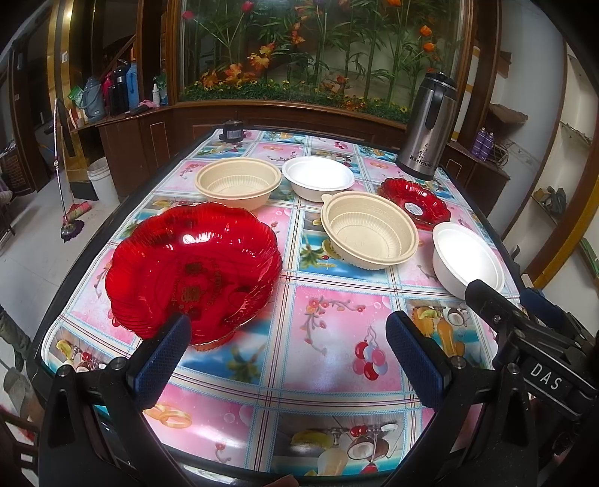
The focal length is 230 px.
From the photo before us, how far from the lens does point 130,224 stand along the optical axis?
32.7 cm

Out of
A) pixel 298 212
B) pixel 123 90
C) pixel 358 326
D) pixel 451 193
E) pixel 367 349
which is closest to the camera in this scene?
pixel 367 349

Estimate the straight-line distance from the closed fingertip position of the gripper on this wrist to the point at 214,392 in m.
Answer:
0.13

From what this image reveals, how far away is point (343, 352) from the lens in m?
0.22

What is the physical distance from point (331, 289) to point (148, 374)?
0.24 metres

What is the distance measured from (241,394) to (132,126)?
160.1cm

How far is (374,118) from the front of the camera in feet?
3.77

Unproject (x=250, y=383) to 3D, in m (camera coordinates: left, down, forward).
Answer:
(0.035, 0.128, 0.187)

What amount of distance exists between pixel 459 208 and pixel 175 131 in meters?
1.60

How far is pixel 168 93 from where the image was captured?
1.09m

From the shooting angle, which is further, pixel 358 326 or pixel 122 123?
pixel 122 123

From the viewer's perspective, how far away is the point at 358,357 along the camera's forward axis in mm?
213

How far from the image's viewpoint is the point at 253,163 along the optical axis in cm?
41.1

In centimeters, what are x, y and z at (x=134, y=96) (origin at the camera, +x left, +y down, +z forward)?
(105.5, -102.4, 107.5)

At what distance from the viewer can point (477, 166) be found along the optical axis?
3.437 feet

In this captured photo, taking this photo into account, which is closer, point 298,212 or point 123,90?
point 298,212

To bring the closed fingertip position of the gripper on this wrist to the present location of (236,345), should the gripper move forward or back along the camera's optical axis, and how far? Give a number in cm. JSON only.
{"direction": "forward", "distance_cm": 8.3}

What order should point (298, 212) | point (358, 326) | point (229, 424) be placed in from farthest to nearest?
1. point (298, 212)
2. point (358, 326)
3. point (229, 424)

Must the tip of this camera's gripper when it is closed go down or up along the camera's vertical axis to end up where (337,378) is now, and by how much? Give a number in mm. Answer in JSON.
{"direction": "down", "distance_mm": 95}

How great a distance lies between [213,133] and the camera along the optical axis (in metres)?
0.64

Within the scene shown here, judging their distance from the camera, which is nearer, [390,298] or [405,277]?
[390,298]

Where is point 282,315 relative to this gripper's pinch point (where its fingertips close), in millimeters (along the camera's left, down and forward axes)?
(6, 42, 115)

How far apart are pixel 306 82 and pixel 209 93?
0.60 metres

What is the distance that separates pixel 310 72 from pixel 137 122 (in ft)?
3.65

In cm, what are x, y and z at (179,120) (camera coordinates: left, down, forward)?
(70.6, -81.5, 122.0)

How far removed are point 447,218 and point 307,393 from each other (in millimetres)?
411

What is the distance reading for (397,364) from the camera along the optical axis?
0.20 metres
